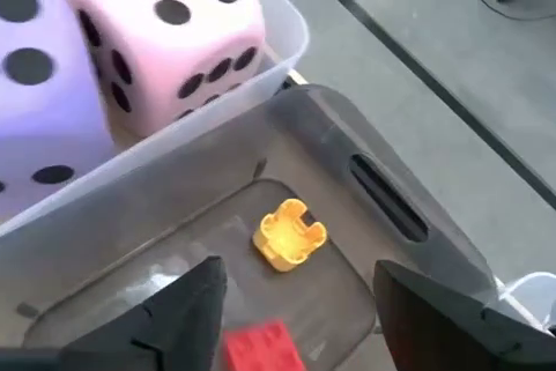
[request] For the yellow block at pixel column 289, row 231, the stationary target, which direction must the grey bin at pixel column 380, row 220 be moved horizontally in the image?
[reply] left
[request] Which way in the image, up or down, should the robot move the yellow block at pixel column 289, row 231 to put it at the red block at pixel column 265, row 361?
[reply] down
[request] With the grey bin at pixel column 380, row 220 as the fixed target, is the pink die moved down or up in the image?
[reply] down
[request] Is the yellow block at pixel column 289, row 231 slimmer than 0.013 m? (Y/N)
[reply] N
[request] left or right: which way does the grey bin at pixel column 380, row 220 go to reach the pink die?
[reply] left
